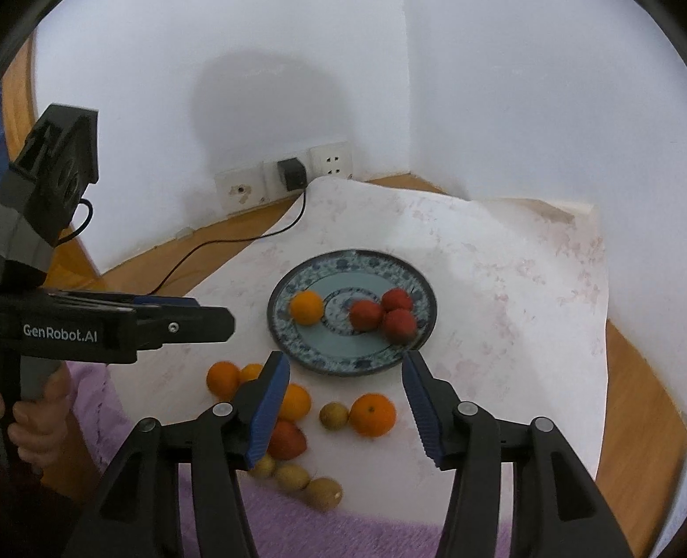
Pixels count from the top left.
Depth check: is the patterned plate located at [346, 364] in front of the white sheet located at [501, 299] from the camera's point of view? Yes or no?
yes
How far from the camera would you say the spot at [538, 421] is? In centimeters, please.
about 5.9 cm
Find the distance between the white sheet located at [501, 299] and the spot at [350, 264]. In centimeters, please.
about 19.3 cm
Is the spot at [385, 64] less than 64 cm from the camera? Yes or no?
yes
